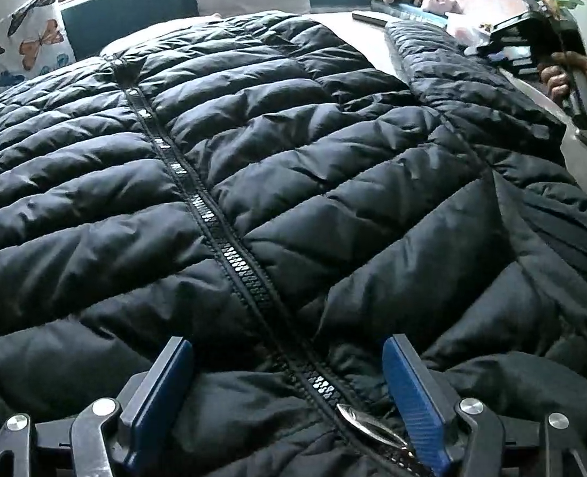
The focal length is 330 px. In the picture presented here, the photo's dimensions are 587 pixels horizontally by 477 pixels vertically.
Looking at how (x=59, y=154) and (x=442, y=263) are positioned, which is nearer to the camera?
(x=442, y=263)

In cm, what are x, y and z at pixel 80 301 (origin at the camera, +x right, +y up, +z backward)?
(-8.3, -2.4, -10.6)

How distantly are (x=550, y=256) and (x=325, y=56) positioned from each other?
24.0 cm

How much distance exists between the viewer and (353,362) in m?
0.11

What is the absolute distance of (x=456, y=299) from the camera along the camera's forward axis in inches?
4.50

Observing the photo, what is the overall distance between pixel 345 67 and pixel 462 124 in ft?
0.41

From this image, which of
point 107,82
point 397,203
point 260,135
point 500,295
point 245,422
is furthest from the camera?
point 107,82

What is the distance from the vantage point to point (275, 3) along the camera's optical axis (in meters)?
1.33

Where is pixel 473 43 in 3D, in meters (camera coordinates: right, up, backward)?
(0.837, 0.909, -1.150)

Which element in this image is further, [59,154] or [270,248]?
[59,154]

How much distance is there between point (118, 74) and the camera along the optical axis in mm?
249

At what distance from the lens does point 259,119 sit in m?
0.19

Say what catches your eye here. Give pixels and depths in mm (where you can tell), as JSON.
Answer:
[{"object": "butterfly pillow", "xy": [14, 47]}, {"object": "large black quilted puffer jacket", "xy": [233, 202], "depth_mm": 150}]

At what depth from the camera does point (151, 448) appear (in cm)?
6.4

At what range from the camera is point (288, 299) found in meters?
0.12

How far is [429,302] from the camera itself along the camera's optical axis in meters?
0.11

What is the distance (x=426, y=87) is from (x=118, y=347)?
251 millimetres

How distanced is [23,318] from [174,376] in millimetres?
73
